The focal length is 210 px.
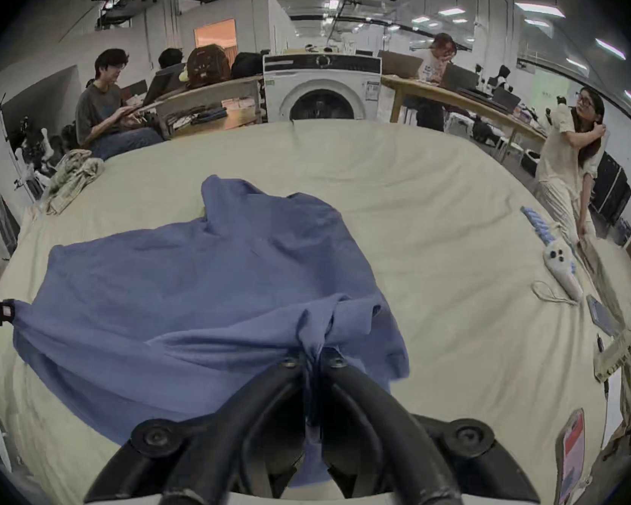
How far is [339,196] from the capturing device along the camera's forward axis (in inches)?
12.69

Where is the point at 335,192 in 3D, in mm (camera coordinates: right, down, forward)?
(32, -94, 330)

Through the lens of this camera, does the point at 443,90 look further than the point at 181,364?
Yes

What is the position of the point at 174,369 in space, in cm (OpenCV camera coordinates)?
(-11.8, 9.7, 13.7)

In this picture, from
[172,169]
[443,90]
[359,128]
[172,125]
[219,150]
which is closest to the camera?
[172,169]

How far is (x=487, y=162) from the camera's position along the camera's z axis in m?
0.508

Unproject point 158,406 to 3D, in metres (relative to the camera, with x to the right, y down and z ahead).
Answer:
(-0.133, 0.130, 0.117)

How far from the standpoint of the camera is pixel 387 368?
14.9cm

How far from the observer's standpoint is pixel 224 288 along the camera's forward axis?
0.210 m

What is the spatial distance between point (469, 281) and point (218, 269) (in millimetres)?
301

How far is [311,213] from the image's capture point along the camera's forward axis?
26.0cm

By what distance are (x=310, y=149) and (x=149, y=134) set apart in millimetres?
1211

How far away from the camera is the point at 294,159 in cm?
41.0

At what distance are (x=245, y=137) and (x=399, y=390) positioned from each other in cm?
63.7

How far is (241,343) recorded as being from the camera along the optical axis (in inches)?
5.79

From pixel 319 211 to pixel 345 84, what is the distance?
94.4cm

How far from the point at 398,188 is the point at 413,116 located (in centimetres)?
183.4

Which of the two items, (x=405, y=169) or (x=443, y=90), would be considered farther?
(x=443, y=90)

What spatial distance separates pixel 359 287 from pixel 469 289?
0.147m

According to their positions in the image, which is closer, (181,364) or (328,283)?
(181,364)

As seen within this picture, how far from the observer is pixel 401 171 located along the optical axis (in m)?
0.390

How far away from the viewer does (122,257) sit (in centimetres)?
23.6

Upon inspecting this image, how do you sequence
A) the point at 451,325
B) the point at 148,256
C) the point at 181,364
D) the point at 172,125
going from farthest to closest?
the point at 172,125 > the point at 148,256 > the point at 451,325 > the point at 181,364
